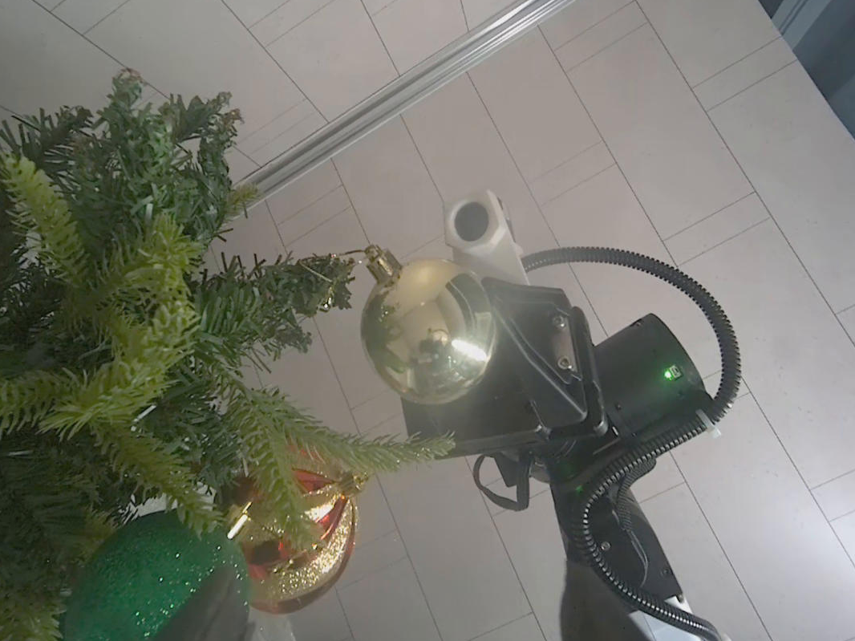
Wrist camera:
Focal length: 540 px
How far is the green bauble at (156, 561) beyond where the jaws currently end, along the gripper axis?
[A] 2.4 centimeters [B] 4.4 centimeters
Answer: B
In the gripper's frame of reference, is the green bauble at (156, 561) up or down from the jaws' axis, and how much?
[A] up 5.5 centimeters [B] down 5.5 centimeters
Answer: B
